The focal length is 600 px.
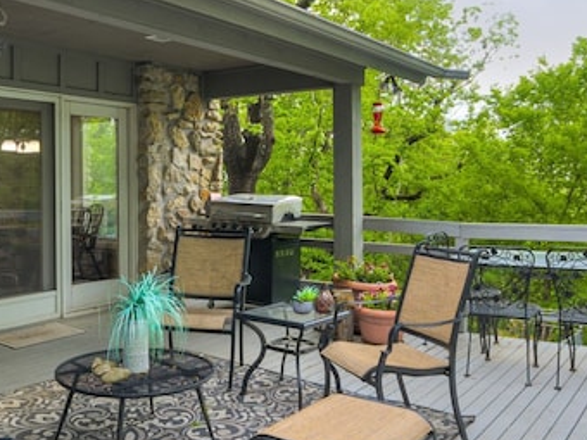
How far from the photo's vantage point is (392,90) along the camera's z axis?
5.96 meters

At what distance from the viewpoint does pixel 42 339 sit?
495 cm

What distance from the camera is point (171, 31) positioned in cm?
386

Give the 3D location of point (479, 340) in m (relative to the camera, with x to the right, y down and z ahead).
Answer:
(1.61, 1.04, 5.22)

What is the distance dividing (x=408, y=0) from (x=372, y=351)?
35.0 feet

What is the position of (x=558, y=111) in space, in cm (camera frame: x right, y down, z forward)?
(421, -173, 933)

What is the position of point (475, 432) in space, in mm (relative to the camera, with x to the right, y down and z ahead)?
(968, 1121, 3231)

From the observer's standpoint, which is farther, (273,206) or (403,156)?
(403,156)

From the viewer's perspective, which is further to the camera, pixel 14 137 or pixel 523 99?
pixel 523 99

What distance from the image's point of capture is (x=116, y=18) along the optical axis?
3.49 m

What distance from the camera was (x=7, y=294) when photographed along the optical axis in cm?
525

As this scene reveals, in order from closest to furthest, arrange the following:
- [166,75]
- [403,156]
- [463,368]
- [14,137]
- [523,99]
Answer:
[463,368] < [14,137] < [166,75] < [523,99] < [403,156]

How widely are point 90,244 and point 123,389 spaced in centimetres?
343

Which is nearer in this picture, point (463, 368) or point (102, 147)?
point (463, 368)

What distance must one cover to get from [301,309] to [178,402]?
0.90 meters

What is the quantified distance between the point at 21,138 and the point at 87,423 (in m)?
2.94

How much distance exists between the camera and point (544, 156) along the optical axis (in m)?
9.53

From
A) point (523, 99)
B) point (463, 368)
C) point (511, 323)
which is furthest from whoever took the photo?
point (523, 99)

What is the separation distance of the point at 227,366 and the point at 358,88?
9.33ft

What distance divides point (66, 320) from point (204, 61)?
9.09 ft

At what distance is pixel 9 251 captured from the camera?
524 cm

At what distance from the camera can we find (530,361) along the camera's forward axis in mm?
4502

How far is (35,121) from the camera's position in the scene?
17.7 feet
